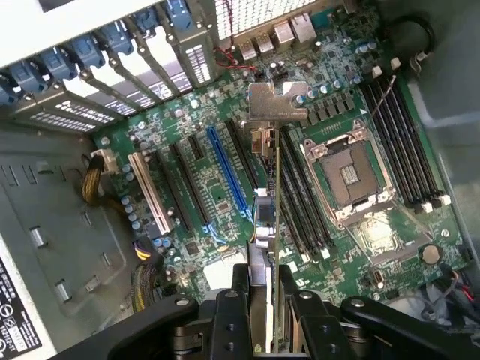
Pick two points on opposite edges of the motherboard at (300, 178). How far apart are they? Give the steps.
Actual span ≈ 30.5 cm
Edges: (151, 243), (420, 126)
Span in pixels = √((420 − 151)² + (243 − 126)²) = 293 px
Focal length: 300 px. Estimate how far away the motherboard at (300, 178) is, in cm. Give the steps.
Distance = focal length × actual span / span in pixels = 300 × 30.5 / 293 = 31.2 cm
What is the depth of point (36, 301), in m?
0.166
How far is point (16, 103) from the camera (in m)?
0.192
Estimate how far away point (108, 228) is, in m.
0.278
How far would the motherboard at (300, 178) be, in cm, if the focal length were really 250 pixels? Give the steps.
Distance = focal length × actual span / span in pixels = 250 × 30.5 / 293 = 26.0 cm
